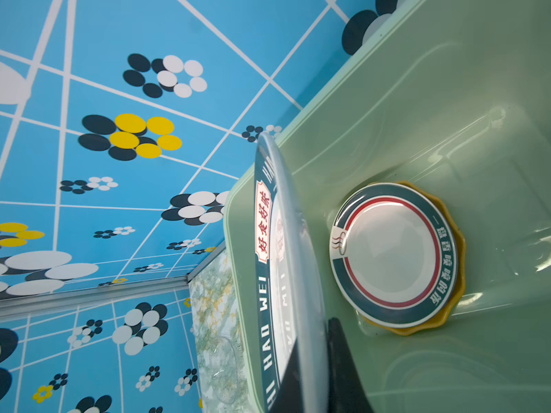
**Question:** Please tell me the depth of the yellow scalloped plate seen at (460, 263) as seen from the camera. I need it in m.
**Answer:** That's 0.237m.

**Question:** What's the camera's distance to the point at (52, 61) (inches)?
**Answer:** Maybe 10.4in.

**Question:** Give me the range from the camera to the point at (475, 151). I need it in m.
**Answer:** Close to 0.250m.

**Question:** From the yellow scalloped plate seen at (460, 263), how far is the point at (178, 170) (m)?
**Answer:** My estimate is 0.449m.

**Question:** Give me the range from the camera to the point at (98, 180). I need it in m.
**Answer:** Depth: 0.416m.

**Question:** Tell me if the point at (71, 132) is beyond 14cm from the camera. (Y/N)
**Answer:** Y

